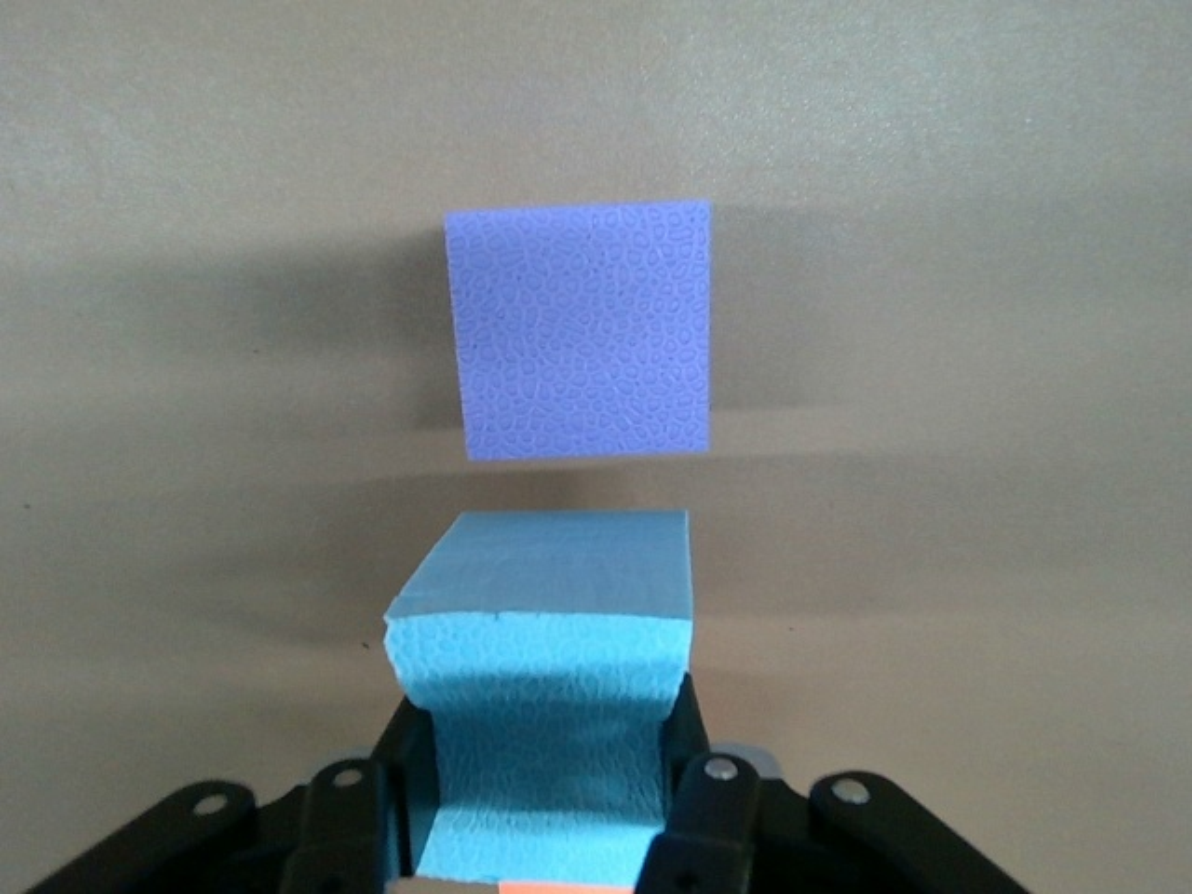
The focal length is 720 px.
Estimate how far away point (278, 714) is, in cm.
27.9
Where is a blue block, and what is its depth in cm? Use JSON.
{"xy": [541, 634], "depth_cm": 12.9}
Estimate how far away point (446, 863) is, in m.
0.143
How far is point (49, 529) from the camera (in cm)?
25.4
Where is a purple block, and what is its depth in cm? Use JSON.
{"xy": [578, 302], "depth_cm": 16.2}
